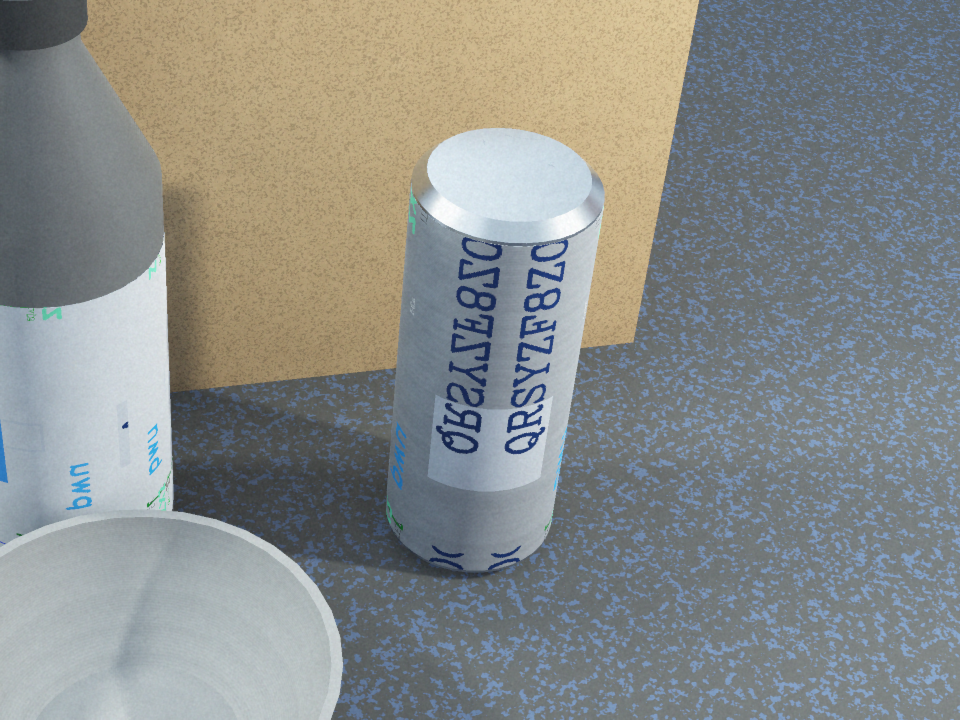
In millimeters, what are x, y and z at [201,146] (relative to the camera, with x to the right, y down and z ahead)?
(-85, -65, 522)

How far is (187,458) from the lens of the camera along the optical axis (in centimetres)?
55.8

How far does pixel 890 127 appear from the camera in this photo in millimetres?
759

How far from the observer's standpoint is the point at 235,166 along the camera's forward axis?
0.530 m

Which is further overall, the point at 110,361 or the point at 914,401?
the point at 914,401

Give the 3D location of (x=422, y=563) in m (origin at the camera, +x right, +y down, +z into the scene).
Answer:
(-0.018, 0.063, 0.532)

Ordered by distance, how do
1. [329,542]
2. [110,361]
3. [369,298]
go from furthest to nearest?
[369,298]
[329,542]
[110,361]

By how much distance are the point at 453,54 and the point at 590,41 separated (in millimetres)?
44

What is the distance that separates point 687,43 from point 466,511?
0.167 meters

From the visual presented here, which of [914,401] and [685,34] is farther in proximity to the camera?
[914,401]

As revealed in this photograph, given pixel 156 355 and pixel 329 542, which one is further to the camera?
pixel 329 542

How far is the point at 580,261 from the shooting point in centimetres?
46.1

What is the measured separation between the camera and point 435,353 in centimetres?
47.6

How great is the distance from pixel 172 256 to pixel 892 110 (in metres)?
0.371

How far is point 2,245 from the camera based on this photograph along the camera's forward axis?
41.8cm

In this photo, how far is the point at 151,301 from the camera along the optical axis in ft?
1.494

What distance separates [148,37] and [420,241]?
4.17 inches

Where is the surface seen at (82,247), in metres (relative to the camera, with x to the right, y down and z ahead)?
(-0.099, -0.028, 0.424)

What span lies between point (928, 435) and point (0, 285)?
1.086ft

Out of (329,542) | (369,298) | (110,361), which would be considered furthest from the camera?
(369,298)

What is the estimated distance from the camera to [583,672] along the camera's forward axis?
505 millimetres

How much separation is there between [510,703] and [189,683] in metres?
0.092

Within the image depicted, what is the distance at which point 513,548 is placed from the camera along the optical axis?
52.4cm
